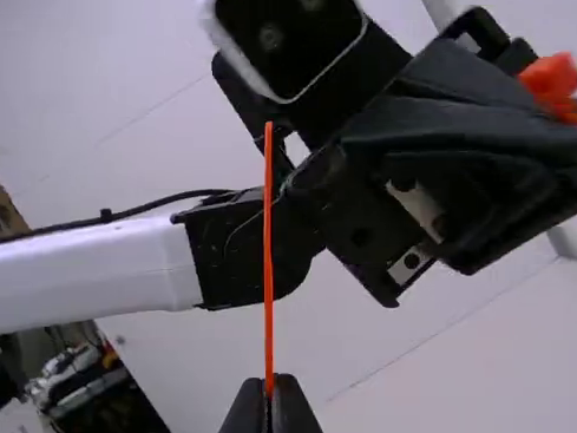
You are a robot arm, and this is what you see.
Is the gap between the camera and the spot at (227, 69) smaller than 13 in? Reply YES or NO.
YES.
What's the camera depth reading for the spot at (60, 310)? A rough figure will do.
10 in.
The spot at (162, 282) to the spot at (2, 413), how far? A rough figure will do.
7 in.
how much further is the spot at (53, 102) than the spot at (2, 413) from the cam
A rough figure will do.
18 in.
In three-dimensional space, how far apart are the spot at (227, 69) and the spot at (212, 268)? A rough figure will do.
4 in.
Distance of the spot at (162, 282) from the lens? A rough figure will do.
10 in.
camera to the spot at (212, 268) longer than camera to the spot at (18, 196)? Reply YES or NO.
NO.
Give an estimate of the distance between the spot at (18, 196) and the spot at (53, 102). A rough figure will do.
7 in.
